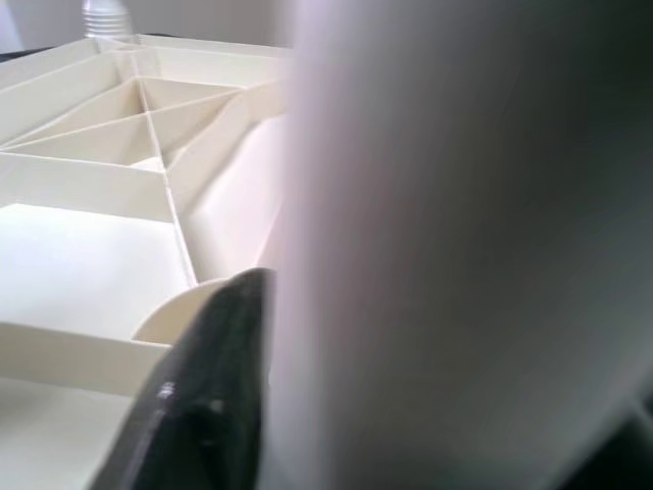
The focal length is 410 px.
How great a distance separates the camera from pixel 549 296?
0.207 ft

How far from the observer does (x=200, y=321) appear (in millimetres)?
74

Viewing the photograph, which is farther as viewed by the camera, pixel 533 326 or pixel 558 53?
pixel 533 326

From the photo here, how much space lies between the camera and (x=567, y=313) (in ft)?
0.214

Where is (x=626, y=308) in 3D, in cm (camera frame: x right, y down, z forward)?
(4.6, 1.1, 6.4)

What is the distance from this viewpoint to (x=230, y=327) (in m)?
0.068

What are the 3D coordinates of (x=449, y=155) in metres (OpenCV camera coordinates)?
(0.014, -0.010, 0.048)

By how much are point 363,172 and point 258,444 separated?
4.3 centimetres

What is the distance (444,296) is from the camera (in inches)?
2.21

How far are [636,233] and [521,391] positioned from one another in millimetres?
29

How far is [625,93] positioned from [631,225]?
0.058 feet

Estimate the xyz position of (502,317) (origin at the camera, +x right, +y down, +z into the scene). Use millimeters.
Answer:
(26, 12, 62)

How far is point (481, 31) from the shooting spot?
44 mm

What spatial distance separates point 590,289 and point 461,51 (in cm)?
4.2

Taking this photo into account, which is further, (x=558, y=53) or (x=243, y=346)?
(x=243, y=346)

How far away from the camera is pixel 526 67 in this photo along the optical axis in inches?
1.73

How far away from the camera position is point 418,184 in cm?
4.9

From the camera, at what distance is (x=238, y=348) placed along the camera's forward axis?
0.064 metres

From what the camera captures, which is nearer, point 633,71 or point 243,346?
point 633,71
